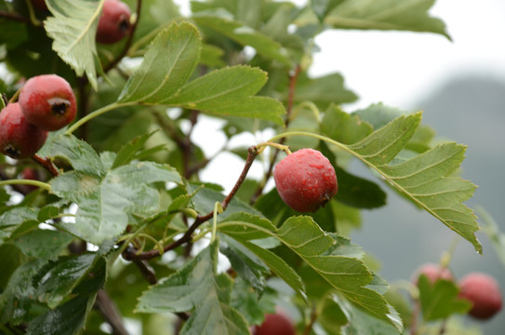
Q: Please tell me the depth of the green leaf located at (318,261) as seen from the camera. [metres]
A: 0.264
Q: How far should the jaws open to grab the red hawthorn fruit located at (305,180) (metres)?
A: 0.019
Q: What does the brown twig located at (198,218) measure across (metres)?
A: 0.003
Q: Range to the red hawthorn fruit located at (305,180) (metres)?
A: 0.263
